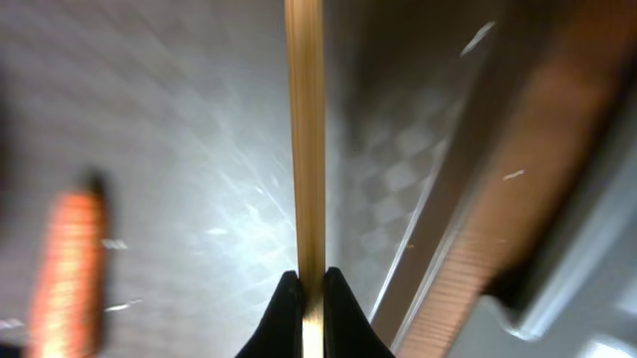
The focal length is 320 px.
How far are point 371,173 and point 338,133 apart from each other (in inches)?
0.94

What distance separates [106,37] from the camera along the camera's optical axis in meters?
0.131

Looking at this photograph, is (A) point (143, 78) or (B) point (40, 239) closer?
(A) point (143, 78)

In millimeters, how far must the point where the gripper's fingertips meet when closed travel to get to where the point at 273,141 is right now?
73

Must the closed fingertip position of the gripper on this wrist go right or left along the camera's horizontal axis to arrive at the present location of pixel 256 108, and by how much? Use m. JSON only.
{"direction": "left", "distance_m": 0.025}

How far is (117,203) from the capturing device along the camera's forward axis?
160mm

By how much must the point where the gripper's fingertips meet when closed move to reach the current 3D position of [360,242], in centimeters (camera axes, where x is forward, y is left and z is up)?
(6.6, -2.3, 0.3)

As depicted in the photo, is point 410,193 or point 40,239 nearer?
point 410,193

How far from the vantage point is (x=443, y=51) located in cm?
12.7

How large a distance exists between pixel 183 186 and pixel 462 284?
0.149 metres

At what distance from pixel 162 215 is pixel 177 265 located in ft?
0.099

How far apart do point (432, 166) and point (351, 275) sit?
0.229 ft

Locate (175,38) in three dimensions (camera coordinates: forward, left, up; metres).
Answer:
(0.130, 0.057, 0.056)

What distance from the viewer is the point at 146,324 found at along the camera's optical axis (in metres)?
0.189

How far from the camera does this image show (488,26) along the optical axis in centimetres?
12.3

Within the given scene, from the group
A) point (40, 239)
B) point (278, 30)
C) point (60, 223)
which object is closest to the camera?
point (278, 30)

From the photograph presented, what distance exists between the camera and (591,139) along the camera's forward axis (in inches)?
5.35

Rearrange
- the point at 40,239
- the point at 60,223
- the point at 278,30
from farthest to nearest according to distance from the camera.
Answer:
the point at 40,239 > the point at 60,223 > the point at 278,30

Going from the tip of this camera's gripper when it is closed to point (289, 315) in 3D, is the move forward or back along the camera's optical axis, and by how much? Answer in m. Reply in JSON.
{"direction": "back", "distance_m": 0.024}

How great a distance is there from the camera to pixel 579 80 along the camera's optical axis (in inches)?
5.03

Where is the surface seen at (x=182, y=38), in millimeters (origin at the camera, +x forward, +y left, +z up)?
(130, 54, 56)

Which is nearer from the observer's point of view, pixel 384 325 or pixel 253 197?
pixel 253 197

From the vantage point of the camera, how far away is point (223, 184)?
0.153 metres

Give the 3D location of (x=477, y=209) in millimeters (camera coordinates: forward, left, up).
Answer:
(150, -76, -15)

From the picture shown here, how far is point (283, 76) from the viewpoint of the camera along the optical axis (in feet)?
0.438

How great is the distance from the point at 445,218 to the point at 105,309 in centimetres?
19.5
